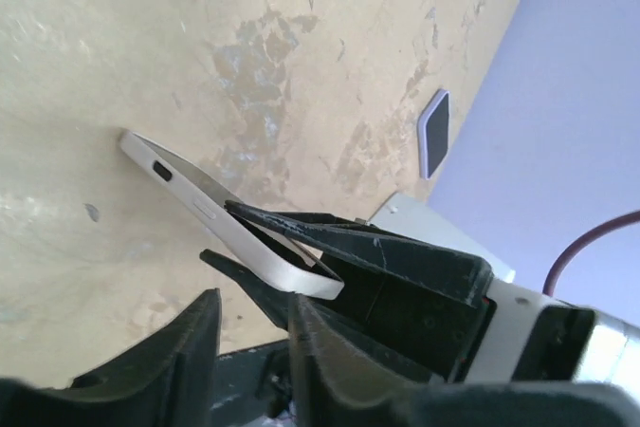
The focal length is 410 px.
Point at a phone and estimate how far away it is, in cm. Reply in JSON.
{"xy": [184, 179], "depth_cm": 20.9}
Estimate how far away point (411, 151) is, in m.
0.62
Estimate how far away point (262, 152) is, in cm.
35.7
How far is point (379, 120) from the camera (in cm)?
50.0
